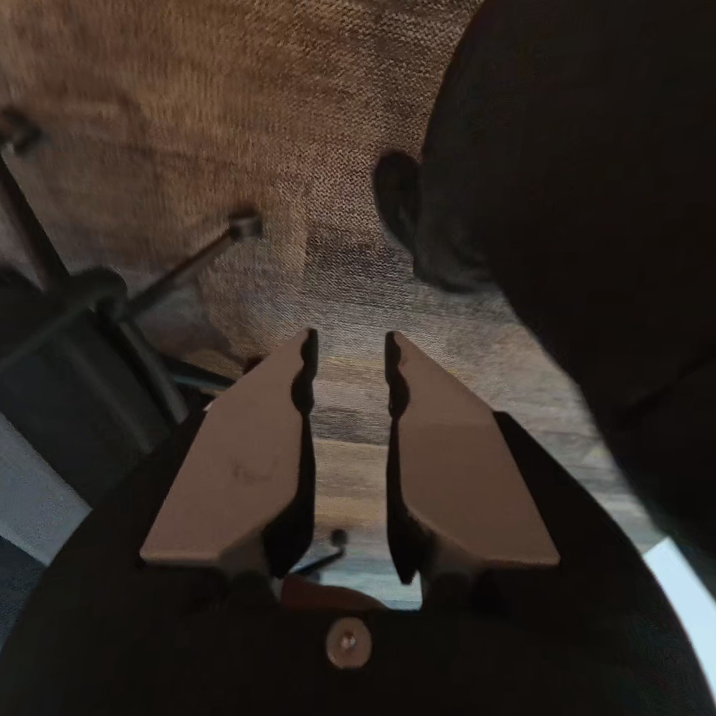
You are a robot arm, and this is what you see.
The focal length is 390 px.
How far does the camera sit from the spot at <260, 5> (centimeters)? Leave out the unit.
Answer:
60.1
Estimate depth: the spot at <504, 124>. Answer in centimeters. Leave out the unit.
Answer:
20.5
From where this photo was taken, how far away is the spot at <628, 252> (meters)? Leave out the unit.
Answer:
0.122
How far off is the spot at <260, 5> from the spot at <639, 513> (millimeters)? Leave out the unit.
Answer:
1983
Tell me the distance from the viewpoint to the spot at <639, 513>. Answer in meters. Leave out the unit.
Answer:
1.569
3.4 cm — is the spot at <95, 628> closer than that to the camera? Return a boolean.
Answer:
false
